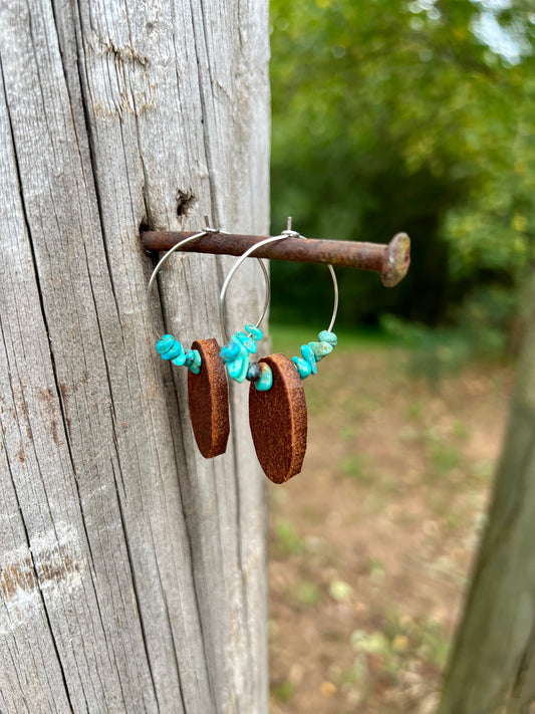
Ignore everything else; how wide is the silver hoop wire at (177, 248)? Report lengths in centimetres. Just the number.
2.6
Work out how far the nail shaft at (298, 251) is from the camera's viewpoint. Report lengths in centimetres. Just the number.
14.4
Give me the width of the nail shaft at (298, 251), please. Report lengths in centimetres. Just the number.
0.4
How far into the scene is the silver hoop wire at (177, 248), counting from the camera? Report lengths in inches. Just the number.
6.2
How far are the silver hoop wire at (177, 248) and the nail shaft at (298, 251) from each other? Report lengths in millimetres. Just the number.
29
